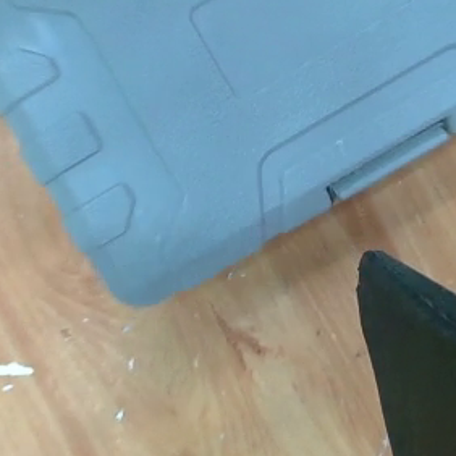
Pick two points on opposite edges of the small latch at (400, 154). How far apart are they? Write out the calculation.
Actual size ~ 4.1 cm
Endpoints: (330, 197), (444, 129)
Apparent size = sqrt((444 - 330)**2 + (197 - 129)**2) = 133 px
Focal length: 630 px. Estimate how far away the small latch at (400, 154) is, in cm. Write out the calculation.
Depth = focal length * actual size / apparent size = 630 * 4.1 / 133 = 19.4 cm
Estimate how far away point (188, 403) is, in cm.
24.8
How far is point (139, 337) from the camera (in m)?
0.246
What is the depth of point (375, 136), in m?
0.192
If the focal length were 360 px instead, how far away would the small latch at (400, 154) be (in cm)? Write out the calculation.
Depth = focal length * actual size / apparent size = 360 * 4.1 / 133 = 11.1 cm
